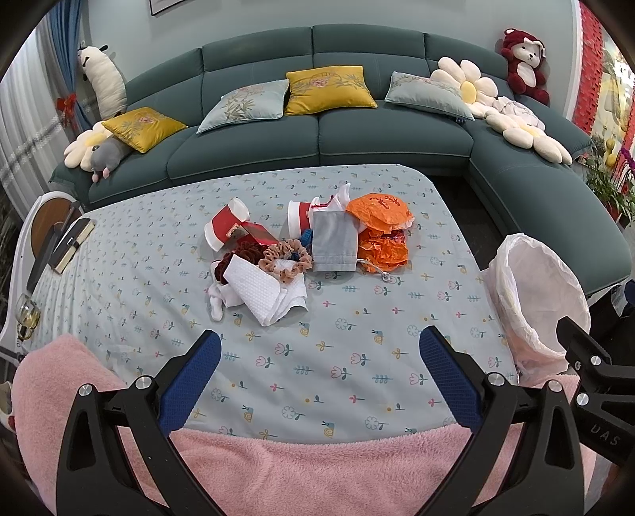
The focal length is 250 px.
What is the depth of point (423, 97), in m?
0.865
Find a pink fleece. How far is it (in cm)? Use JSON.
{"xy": [318, 468], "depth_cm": 19.1}
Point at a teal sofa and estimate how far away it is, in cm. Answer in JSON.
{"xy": [357, 139], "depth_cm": 87.7}
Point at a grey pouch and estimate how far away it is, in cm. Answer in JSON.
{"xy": [332, 241], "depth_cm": 36.8}
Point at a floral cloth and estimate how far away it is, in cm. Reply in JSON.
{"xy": [357, 357], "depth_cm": 28.5}
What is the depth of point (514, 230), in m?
0.629
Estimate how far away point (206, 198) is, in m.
0.541
